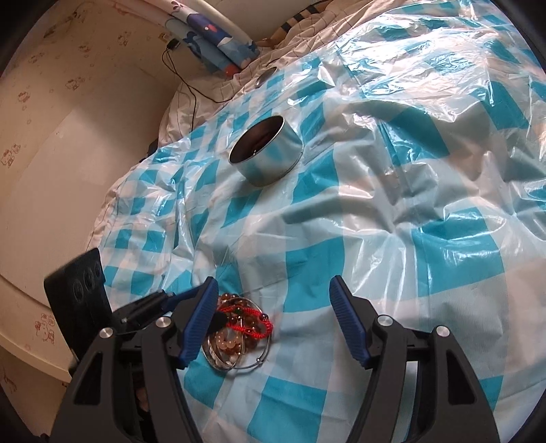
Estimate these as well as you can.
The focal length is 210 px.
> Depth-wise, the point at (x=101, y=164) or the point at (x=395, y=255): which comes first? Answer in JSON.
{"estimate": "point at (x=395, y=255)"}
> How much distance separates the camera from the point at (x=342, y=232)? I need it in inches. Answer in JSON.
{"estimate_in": 6.2}
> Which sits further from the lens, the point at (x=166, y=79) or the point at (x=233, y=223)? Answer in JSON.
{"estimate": "point at (x=166, y=79)"}
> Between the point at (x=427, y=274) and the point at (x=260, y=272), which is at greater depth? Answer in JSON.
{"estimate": "point at (x=260, y=272)"}
